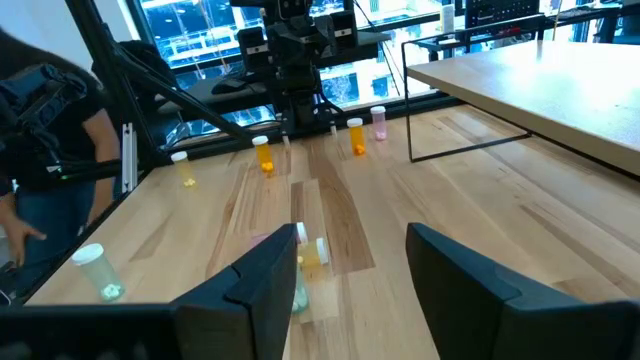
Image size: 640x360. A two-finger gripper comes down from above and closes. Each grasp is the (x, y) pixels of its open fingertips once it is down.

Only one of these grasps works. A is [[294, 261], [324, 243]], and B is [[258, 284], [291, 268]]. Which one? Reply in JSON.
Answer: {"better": "A", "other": "misses"}

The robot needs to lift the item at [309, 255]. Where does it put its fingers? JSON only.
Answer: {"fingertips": [[290, 249], [343, 257]]}

